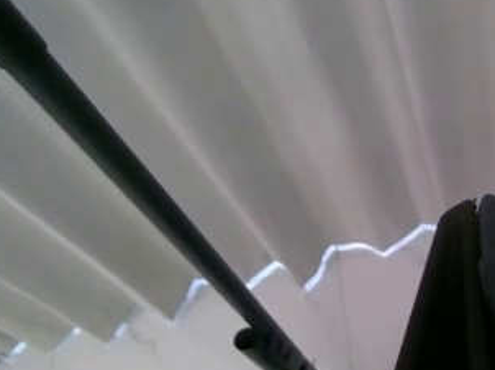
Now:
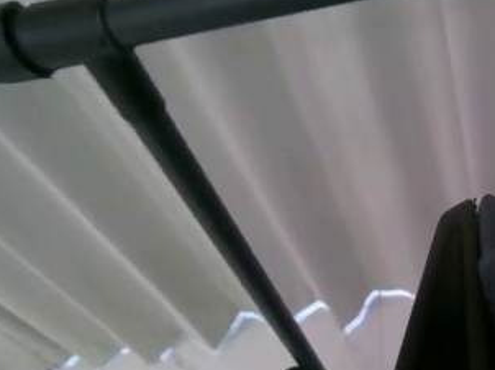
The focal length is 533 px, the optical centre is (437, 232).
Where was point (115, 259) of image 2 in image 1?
[50, 237]
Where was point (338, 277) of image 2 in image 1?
[292, 236]
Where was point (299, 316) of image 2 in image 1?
[255, 279]
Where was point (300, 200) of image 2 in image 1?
[242, 159]
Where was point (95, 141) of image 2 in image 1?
[5, 111]
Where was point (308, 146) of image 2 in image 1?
[244, 100]
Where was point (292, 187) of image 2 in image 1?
[232, 145]
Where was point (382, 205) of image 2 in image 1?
[330, 157]
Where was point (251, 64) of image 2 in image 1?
[169, 13]
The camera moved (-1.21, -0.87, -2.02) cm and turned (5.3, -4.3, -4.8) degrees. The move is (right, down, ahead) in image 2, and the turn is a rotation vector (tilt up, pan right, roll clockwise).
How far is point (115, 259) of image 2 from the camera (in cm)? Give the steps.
In image 1: (50, 237)
Lens distortion: too large to triangulate
Estimated depth ≈ 121.5 cm
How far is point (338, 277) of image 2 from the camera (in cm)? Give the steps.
In image 1: (292, 236)
Lens distortion: small
Without the rotation = (292, 236) rotated by (-5.3, 4.3, 4.8) degrees = (332, 275)
Parallax in x = 332 - 338 = -6 px, too small to triangulate
Estimated depth ≈ 136.5 cm
